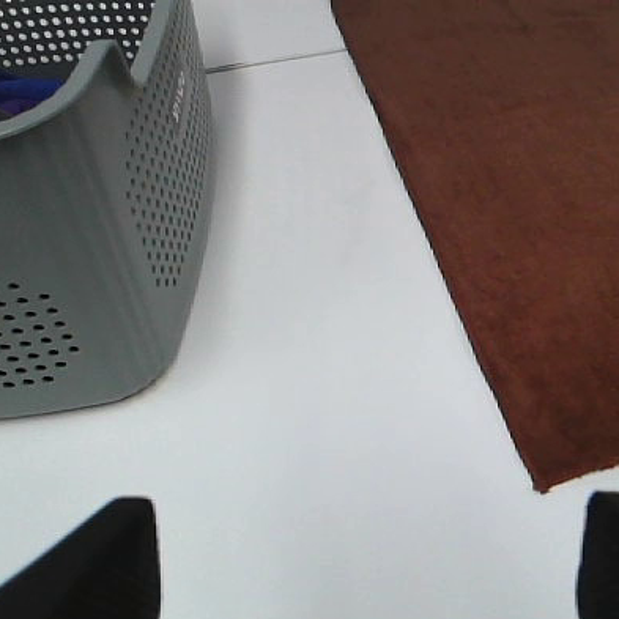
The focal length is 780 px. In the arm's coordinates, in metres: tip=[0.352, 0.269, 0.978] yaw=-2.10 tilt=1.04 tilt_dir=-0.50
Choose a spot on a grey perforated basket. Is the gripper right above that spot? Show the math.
Grey perforated basket: pixel (57, 268)
Going straight down, the gripper lands: below the picture
Offset right in the picture ≈ -0.149 m
Offset up in the picture ≈ 0.205 m
Picture right, in the arm's axes = (cos(yaw), sin(yaw)) = (cos(-2.10), sin(-2.10)) = (-0.505, -0.863)
Picture up, in the arm's axes = (-sin(yaw), cos(yaw)) = (0.863, -0.505)
Move = offset right * picture right + offset up * picture up = -0.149 * (-0.505, -0.863) + 0.205 * (0.863, -0.505) = (0.252, 0.025) m
Goal = tip + move = (0.352, 0.269) + (0.252, 0.025) = (0.604, 0.294) m
Length of the move = sqrt(0.252^2 + 0.025^2) = 0.253 m
Lined up (within 0.02 m)? 0.253 >= 0.02, so no
